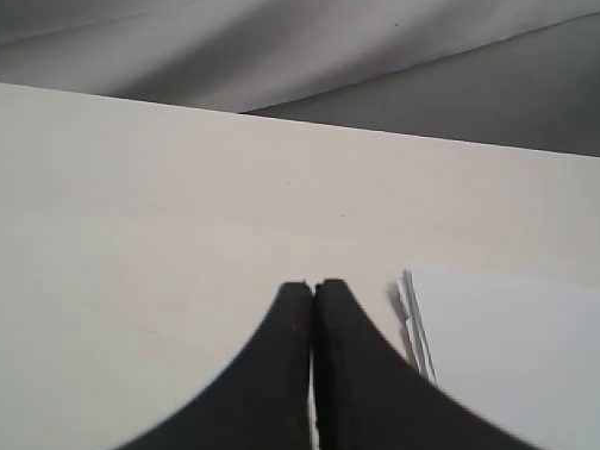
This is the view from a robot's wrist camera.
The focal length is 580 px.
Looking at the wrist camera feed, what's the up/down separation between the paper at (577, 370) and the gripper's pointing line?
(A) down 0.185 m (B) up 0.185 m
(A) down 0.185 m

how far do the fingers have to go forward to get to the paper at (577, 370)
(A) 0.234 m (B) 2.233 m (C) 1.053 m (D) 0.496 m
(A) 0.234 m

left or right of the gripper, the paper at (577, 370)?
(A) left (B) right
(B) right

